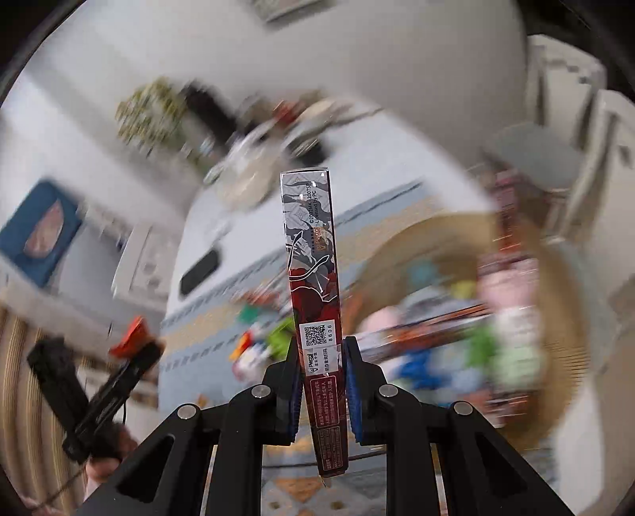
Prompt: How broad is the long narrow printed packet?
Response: Probably around 1.8 centimeters.

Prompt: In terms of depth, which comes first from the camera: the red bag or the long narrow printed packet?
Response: The closer one is the long narrow printed packet.

